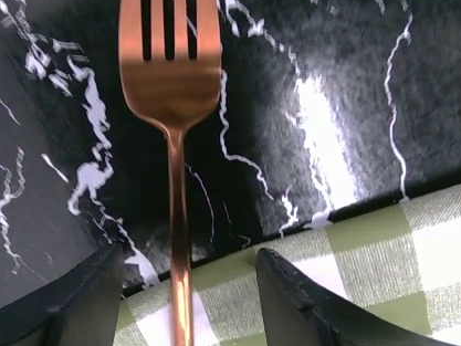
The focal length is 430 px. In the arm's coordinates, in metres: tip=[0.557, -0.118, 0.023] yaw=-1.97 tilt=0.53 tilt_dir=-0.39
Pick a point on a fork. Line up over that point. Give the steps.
Fork: pixel (171, 76)
Where the gripper would land: (189, 255)
Offset right in the image ≈ -0.006 m
Offset up in the image ≈ 0.060 m
Image right, in the arm's axes = (cos(yaw), sin(yaw)) = (cos(-1.97), sin(-1.97)) = (-0.389, -0.921)
Image up, in the arm's axes = (-sin(yaw), cos(yaw)) = (0.921, -0.389)
Move = offset right × image right + offset up × image up = -0.006 × (-0.389, -0.921) + 0.060 × (0.921, -0.389) = (0.058, -0.018) m
Target = tip + move = (0.557, -0.118) + (0.058, -0.018) = (0.615, -0.136) m
Length of the move = √(0.058² + (-0.018)²) = 0.061 m
Lined up before the move (within 0.02 m)? 0.061 ≥ 0.02, so no
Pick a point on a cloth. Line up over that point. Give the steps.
Cloth: pixel (459, 253)
Where the gripper would land: (189, 255)
Offset right in the image ≈ 0.088 m
Offset up in the image ≈ 0.007 m
Image right, in the arm's axes = (cos(yaw), sin(yaw)) = (cos(-1.97), sin(-1.97)) = (-0.389, -0.921)
Image up, in the arm's axes = (-sin(yaw), cos(yaw)) = (0.921, -0.389)
Move = offset right × image right + offset up × image up = 0.088 × (-0.389, -0.921) + 0.007 × (0.921, -0.389) = (-0.028, -0.084) m
Target = tip + move = (0.557, -0.118) + (-0.028, -0.084) = (0.529, -0.202) m
Length of the move = √((-0.028)² + (-0.084)²) = 0.089 m
Lined up before the move (within 0.02 m)? 0.089 ≥ 0.02, so no
